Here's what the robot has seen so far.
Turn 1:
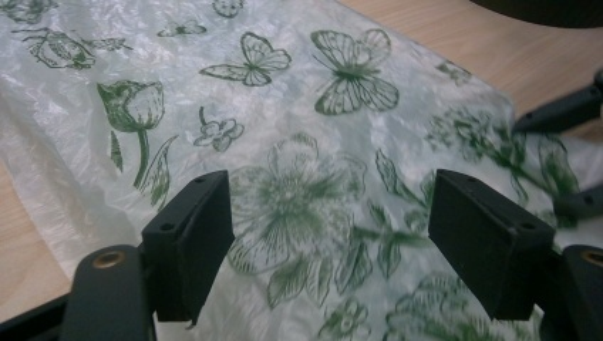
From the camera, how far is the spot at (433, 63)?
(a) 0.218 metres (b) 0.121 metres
a
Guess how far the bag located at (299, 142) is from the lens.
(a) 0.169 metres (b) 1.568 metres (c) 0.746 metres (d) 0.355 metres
a
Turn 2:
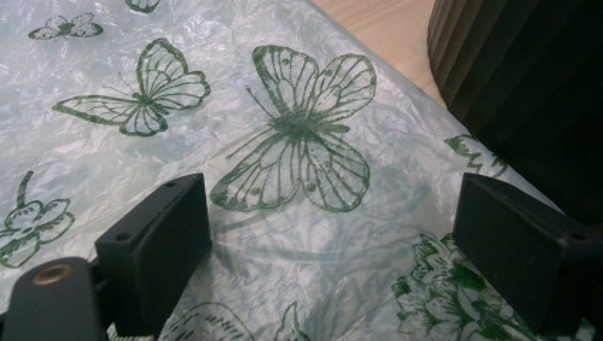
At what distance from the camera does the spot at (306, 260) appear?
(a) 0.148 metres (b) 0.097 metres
b
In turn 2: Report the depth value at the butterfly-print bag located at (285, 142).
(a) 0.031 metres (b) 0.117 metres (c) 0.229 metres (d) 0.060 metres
b
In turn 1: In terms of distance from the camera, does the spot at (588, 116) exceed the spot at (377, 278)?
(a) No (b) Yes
b
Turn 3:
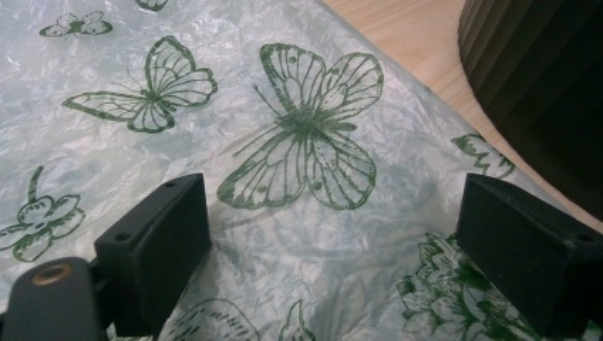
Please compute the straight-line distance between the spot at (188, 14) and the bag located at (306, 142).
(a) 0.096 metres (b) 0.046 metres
a
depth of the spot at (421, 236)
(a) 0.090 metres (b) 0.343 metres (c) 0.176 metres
a
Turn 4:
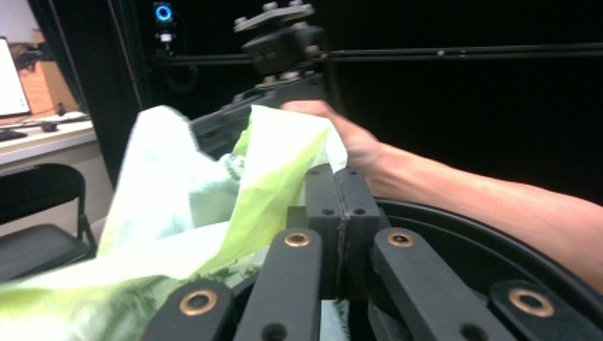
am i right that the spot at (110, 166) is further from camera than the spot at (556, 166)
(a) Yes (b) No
a
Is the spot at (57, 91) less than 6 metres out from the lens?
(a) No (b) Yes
b
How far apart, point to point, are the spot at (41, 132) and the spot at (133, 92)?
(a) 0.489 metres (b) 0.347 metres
a
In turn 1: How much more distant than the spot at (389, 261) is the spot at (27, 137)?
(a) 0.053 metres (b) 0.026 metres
b
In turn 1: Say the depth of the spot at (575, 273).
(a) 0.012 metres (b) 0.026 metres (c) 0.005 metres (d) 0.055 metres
d
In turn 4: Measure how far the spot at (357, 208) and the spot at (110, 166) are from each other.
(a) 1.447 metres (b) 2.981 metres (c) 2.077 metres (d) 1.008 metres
a
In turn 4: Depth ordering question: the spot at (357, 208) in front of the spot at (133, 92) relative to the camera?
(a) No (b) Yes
b
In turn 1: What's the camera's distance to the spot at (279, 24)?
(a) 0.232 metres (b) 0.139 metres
a
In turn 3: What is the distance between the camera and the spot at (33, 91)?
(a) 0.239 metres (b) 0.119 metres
b
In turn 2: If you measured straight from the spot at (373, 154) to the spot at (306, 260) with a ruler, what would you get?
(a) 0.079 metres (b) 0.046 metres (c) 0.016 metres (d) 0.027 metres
b
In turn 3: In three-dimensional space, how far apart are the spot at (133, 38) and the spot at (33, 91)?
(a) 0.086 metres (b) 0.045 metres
b
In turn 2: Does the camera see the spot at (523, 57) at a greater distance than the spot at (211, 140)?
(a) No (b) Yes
a
